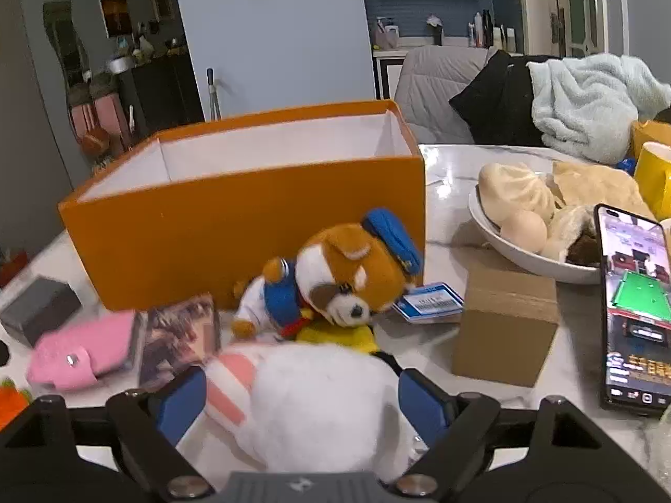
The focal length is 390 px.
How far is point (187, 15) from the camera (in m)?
1.58
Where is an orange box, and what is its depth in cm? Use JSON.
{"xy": [190, 215], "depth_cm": 27.3}
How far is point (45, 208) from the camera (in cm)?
211.0
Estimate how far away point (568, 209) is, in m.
0.27
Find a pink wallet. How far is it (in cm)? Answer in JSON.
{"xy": [71, 358], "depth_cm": 26.5}
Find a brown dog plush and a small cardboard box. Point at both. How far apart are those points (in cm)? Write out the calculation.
Brown dog plush: at (349, 274), depth ≈ 22.4 cm
Small cardboard box: at (511, 311), depth ≈ 19.5 cm
Gap across the image ≈ 9.1 cm
Depth gap = 22.4 - 19.5 = 2.9 cm
Distance = √(gap across the image² + depth gap²) = √(9.1² + 2.9²) = 9.6 cm
